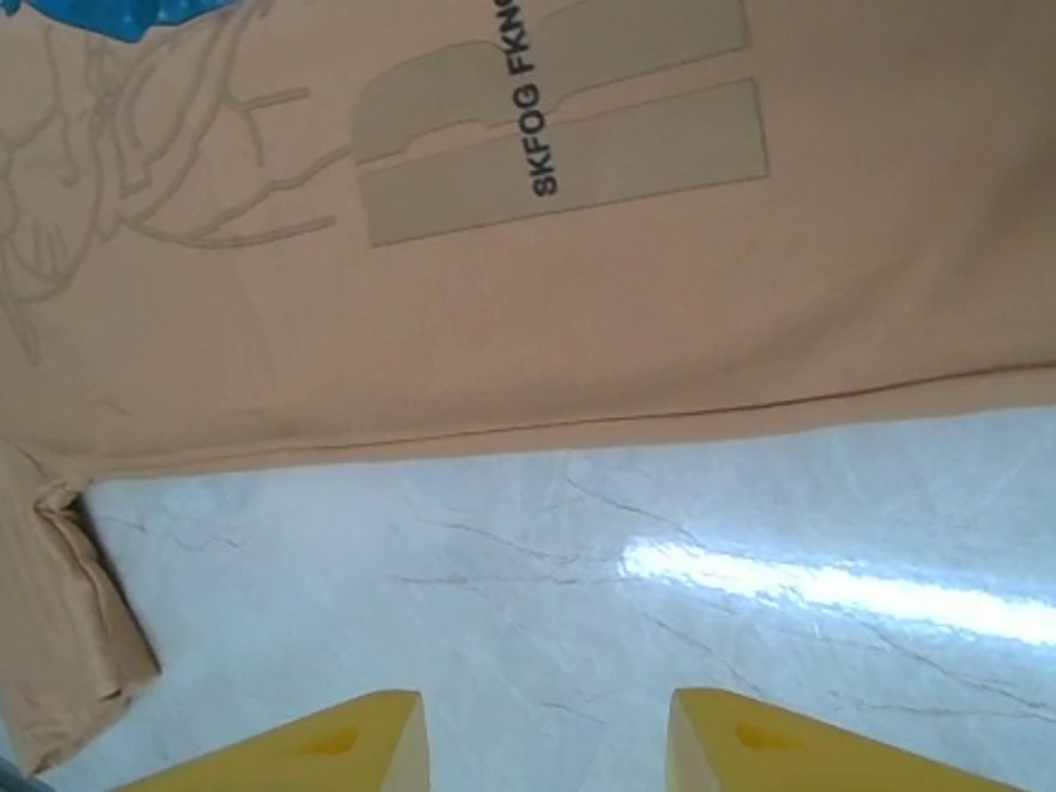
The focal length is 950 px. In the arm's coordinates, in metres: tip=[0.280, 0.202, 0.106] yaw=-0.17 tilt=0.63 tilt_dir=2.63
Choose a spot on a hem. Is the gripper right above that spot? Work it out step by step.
Hem: at (853, 404)
Going straight down, the gripper lands at: (845, 461)
Error right in the picture: about 0.000 m
Error up in the picture: about 0.010 m
Picture right, in the arm's axes = (cos(yaw), sin(yaw)) = (cos(-0.17), sin(-0.17)) = (0.986, -0.169)
Picture up, in the arm's axes = (-sin(yaw), cos(yaw)) = (0.169, 0.986)
Move = error right * picture right + error up * picture up = 0.000 * (0.986, -0.169) + 0.010 * (0.169, 0.986) = (0.002, 0.010) m
Target = tip + move = (0.280, 0.202) + (0.002, 0.010) = (0.282, 0.212) m
Distance to move = sqrt(0.002^2 + 0.010^2) = 0.010 m
Lined up (within 0.02 m)? 0.010 < 0.02, so yes
